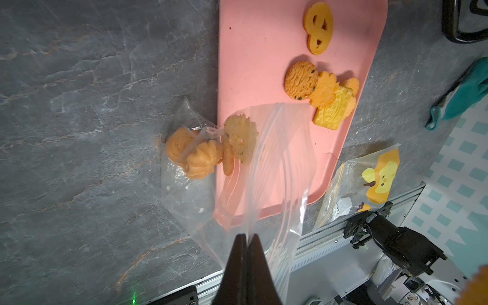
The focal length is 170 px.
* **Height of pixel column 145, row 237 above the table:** 0 centimeters.
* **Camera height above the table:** 19 centimeters.
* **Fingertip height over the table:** 13 centimeters.
